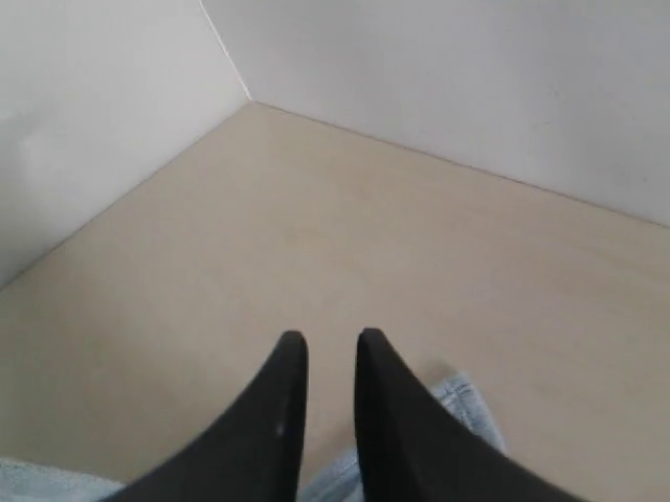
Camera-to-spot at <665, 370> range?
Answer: Its depth is about 38.6 cm.
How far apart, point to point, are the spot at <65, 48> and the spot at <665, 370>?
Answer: I get 78.3 cm.
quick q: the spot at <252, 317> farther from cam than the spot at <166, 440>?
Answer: yes
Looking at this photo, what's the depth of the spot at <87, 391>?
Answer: The camera is 59.9 cm from the spot at <87, 391>.
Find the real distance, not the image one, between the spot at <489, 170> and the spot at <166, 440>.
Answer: About 44.2 cm.
